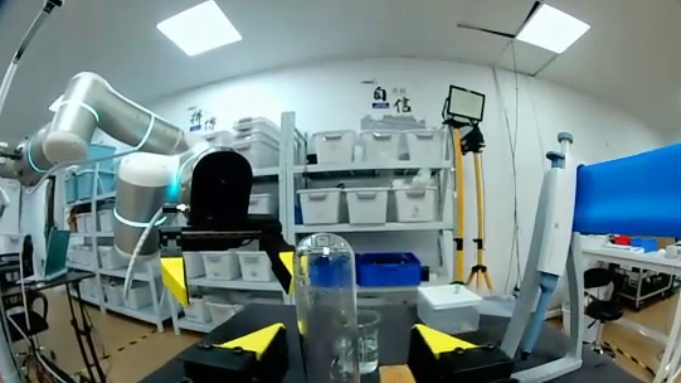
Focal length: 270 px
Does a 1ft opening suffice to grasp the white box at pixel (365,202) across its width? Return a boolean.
True
